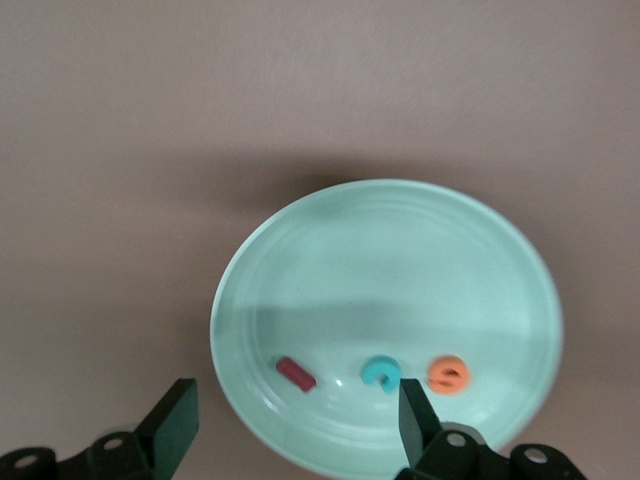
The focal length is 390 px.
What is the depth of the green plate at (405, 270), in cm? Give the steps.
Physical size ≈ 19.5 cm
Edges: (217, 374), (550, 279)
Size in the image = √((550 − 217)² + (374 − 279)²) = 346 px
Depth = focal length × physical size ÷ size in the image = 390 × 19.5 ÷ 346 = 22.0 cm
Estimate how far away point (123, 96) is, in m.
0.214
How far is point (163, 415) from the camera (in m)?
0.123
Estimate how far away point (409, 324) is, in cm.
23.9
